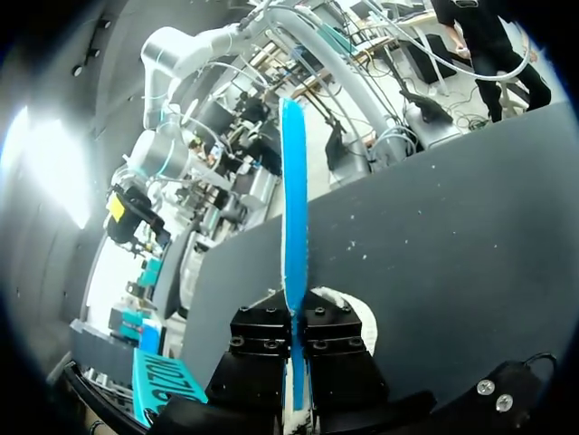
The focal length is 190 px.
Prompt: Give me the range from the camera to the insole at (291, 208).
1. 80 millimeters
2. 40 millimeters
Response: 1. 80 millimeters

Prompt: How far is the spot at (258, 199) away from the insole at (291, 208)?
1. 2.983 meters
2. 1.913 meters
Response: 2. 1.913 meters

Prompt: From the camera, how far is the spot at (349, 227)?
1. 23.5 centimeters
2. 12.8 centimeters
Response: 1. 23.5 centimeters

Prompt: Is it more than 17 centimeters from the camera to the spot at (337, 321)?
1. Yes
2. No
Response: 2. No

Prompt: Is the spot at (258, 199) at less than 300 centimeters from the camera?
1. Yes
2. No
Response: 1. Yes

